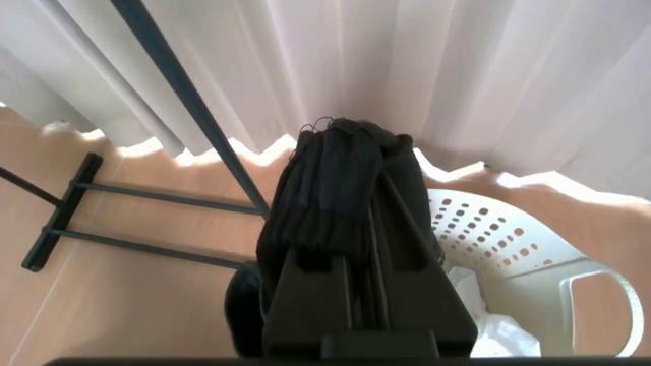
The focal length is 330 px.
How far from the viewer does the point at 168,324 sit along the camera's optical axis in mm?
858

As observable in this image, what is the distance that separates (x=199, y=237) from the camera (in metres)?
0.967

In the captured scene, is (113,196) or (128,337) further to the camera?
(113,196)

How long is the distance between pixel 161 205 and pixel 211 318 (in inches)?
15.52

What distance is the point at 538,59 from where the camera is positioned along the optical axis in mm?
558

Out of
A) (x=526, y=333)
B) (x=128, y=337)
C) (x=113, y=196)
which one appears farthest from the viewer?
(x=113, y=196)

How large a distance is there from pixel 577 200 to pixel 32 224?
1.638 metres

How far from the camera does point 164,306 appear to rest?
0.881 m

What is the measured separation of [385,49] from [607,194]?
748mm

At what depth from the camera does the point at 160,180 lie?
1079 millimetres

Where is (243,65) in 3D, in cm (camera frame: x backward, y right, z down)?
(-76.4, -18.4, -26.9)

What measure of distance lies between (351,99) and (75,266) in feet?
3.030

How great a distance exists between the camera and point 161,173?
3.584ft

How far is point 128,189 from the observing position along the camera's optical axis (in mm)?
1060

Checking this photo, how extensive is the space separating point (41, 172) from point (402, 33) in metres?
1.283

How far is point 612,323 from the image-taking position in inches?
30.04

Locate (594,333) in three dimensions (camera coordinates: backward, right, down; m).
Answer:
(-0.756, 0.625, 0.351)

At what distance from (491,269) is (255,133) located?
0.699 m

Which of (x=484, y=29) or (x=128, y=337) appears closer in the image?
(x=484, y=29)

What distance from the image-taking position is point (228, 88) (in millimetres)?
801

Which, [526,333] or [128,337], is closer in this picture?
[526,333]

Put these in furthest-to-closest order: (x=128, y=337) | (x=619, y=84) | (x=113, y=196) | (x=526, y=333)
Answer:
(x=113, y=196), (x=128, y=337), (x=619, y=84), (x=526, y=333)

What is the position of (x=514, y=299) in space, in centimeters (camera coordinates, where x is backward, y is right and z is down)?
(-64.7, 37.5, 23.1)
